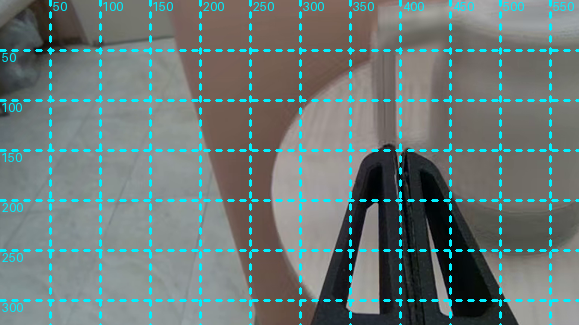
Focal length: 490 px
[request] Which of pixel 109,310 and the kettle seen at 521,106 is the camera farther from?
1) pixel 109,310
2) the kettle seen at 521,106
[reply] 1
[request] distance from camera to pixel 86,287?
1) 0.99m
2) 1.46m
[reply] 2
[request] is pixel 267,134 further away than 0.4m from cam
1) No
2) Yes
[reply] 2
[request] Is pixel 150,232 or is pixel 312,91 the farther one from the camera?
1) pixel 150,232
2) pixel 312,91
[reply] 1
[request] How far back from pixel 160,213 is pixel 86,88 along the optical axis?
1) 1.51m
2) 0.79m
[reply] 2
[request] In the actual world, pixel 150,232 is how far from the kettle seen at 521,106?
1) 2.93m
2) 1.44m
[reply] 2
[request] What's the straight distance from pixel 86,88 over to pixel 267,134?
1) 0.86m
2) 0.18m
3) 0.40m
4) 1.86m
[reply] 4
